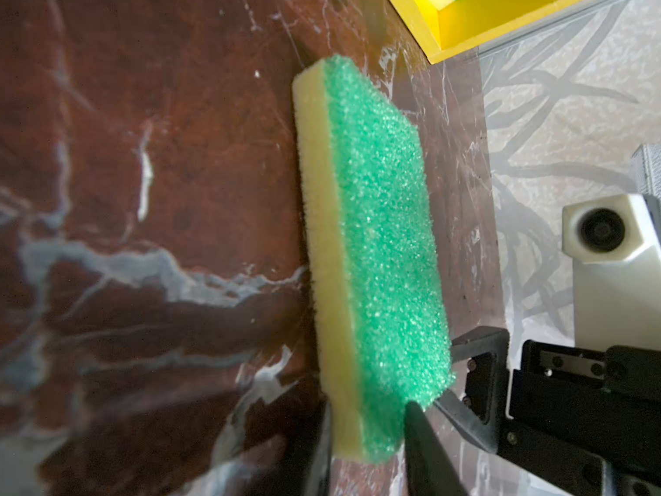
Input: From where this photo was taken, how far away is the sponge located at x=382, y=321? Answer in centimetres.
Output: 9.5cm.
Input: How big is the sponge located at x=382, y=321 along its longest side? Answer in centimetres.
Output: 12.1cm.
